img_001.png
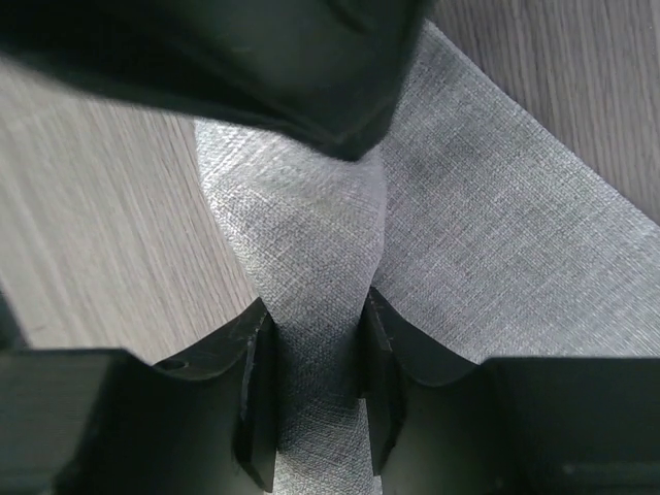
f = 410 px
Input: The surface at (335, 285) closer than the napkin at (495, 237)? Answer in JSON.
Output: {"estimate": true}
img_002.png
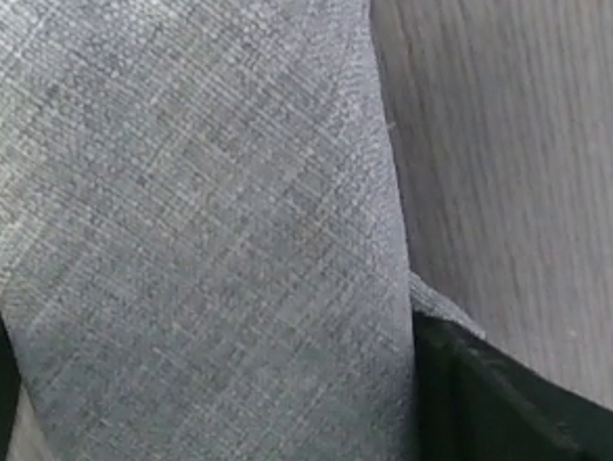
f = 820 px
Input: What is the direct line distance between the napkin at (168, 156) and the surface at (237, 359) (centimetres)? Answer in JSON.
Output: {"estimate_cm": 3.2}
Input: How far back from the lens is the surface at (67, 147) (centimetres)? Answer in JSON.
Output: {"estimate_cm": 11.2}
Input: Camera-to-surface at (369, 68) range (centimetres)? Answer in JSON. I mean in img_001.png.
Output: {"estimate_cm": 7.6}
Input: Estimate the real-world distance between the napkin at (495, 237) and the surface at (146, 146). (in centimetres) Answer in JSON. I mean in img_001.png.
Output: {"estimate_cm": 12.9}
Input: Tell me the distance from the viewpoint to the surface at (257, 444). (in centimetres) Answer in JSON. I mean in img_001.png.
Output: {"estimate_cm": 8.0}
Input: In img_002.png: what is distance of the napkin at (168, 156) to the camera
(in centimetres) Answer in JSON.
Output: {"estimate_cm": 11.4}
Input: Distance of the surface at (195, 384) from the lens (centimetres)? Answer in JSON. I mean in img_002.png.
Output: {"estimate_cm": 12.2}
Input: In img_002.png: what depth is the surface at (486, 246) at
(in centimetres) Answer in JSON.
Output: {"estimate_cm": 16.0}
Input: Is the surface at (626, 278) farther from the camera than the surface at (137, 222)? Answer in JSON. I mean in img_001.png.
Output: {"estimate": false}
